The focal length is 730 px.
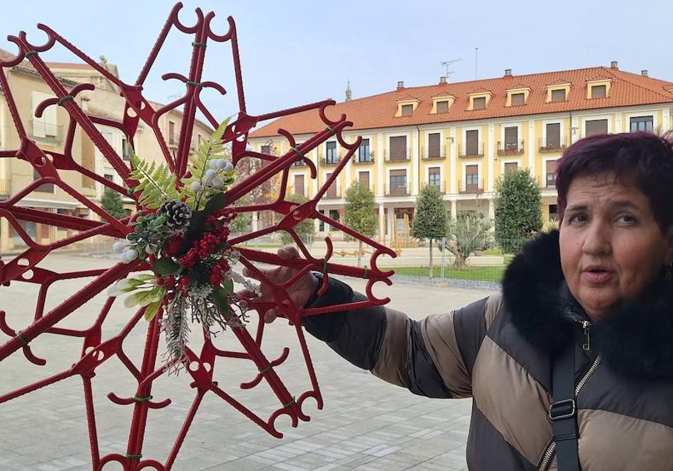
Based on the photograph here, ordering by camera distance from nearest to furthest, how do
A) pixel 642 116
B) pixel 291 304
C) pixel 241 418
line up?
1. pixel 291 304
2. pixel 241 418
3. pixel 642 116

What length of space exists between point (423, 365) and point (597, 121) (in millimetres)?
50090

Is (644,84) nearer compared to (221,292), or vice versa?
(221,292)

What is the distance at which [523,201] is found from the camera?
3125 centimetres

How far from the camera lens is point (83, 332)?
1.73 metres

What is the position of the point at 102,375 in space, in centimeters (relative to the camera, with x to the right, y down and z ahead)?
(-292, 176, 909)

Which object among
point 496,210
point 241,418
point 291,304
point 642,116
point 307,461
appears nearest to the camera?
point 291,304

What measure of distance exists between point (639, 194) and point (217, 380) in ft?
23.8

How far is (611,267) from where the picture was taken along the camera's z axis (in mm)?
1632

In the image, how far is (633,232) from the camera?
162 cm

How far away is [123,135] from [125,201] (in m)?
0.20

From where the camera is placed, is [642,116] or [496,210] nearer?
[496,210]

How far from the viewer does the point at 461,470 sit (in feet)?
17.6

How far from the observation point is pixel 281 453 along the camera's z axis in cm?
579

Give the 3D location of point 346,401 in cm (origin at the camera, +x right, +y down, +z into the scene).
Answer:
(10, 178, 772)

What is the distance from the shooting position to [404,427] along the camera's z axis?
664 centimetres

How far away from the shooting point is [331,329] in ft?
6.96

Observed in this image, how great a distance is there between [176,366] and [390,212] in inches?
2074

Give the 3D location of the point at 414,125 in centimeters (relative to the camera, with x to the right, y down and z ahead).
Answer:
(570, -803, 5354)

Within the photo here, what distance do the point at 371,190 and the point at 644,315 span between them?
172ft

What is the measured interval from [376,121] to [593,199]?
54.8 m

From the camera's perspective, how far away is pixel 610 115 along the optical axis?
48.0 m

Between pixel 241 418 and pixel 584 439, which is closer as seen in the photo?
pixel 584 439
